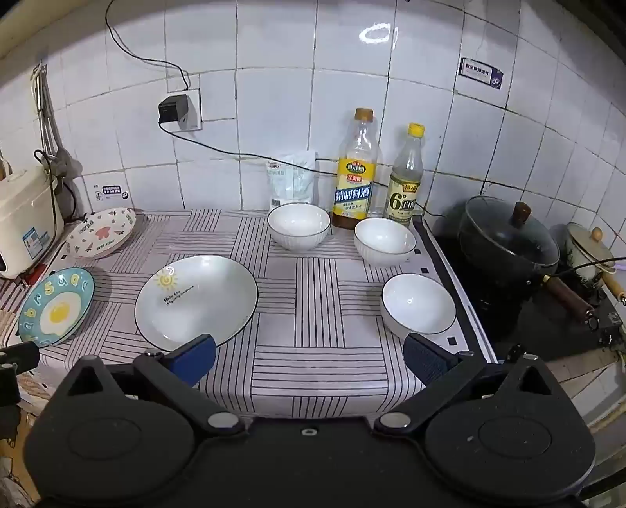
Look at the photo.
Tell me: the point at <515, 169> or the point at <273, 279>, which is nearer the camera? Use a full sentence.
The point at <515, 169> and the point at <273, 279> differ in depth, and the closer of them is the point at <273, 279>.

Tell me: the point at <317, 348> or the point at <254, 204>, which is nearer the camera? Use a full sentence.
The point at <317, 348> and the point at <254, 204> differ in depth, and the closer of them is the point at <317, 348>.

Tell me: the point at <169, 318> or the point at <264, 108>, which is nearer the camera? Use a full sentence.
The point at <169, 318> and the point at <264, 108> differ in depth, and the closer of them is the point at <169, 318>.

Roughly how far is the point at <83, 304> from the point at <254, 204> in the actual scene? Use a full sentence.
The 3D distance between the point at <83, 304> and the point at <254, 204> comes to 0.435 m.

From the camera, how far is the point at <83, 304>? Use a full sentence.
As far as I can tell, the point at <83, 304> is 0.393 m from the camera.

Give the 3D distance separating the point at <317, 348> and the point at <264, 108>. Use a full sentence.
The straight-line distance between the point at <317, 348> and the point at <264, 108> is 0.465 m.

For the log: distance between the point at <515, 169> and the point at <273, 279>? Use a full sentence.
A string stretched from the point at <515, 169> to the point at <273, 279> would measure 0.683 m.

